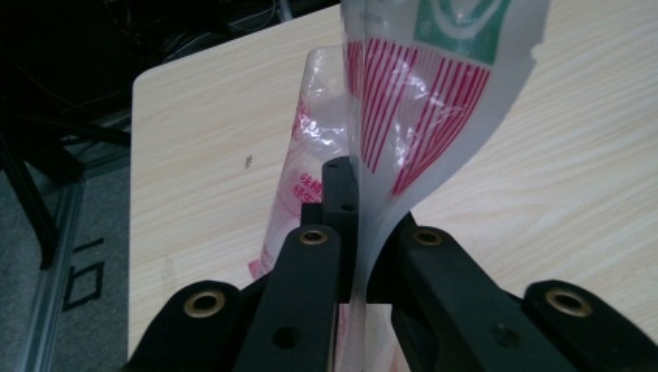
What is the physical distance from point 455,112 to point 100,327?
110.5 cm

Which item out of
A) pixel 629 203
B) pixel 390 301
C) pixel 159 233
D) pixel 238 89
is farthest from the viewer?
pixel 238 89

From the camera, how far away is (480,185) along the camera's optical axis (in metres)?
0.253

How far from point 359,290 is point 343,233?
0.59 inches

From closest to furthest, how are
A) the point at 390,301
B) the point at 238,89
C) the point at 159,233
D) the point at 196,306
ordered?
the point at 196,306, the point at 390,301, the point at 159,233, the point at 238,89

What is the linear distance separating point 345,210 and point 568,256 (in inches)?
7.69

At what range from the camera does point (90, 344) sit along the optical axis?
867 mm

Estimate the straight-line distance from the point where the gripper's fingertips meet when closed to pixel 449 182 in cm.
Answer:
16.8

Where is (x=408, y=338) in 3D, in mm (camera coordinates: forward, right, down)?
(72, 17, 33)

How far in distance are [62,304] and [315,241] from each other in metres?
1.193

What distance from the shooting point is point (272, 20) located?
1.717 metres

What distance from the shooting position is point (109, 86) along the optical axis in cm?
126.3

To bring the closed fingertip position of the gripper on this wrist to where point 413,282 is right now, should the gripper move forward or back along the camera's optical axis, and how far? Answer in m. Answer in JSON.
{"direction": "back", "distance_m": 0.043}

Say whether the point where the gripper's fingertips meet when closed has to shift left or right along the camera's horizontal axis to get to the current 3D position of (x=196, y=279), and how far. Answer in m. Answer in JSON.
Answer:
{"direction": "left", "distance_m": 0.106}

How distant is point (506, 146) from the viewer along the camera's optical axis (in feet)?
0.884

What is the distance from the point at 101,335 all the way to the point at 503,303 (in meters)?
1.098

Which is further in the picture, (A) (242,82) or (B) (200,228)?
(A) (242,82)

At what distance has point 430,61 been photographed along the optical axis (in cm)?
7.9

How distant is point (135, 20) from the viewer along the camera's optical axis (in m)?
1.556

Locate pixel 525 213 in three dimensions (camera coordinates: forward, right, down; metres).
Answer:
(0.234, 0.137, 0.019)

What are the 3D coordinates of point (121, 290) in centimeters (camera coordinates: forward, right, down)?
(94.4, -58.5, 29.5)

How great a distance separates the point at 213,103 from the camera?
0.363 meters

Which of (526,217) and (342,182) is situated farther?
(526,217)

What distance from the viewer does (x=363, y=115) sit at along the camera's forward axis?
0.293 ft

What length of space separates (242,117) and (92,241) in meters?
1.017

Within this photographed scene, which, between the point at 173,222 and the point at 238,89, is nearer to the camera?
the point at 173,222

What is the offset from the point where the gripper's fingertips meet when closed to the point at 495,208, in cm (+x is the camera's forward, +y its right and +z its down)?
(12.8, 10.9, 1.4)
